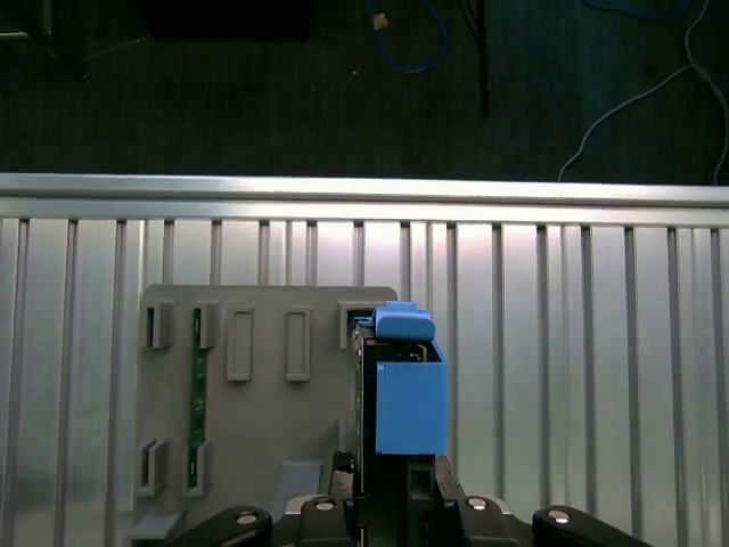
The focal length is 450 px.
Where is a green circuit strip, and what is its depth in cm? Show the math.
Pixel: (198, 392)
Edge pixels: (195, 486), (200, 311)
Span in pixels = sqrt((200 - 195)**2 + (486 - 311)**2) = 175 px
Actual span ~ 13.2 cm
Distance from the camera = focal length * actual span / span in pixels = 450 * 13.2 / 175 = 33.9 cm
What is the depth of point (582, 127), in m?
1.25
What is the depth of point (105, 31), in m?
1.21
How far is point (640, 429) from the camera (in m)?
0.39
